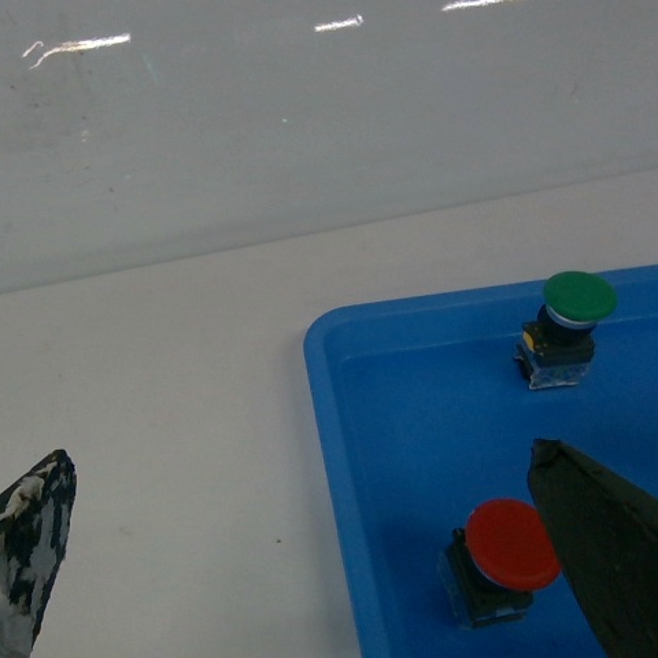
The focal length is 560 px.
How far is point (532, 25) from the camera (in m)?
0.444
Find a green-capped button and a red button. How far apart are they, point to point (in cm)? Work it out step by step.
Green-capped button: at (579, 295), depth ≈ 31.0 cm
Red button: at (506, 535), depth ≈ 22.6 cm
Difference in the image plane ≈ 13.2 cm
Depth difference = 31.0 - 22.6 = 8.4 cm
Straight-line distance = √(difference in the image plane² + depth difference²) = √(13.2² + 8.4²) = 15.6 cm
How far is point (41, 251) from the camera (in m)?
0.489
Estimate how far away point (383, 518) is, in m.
0.310
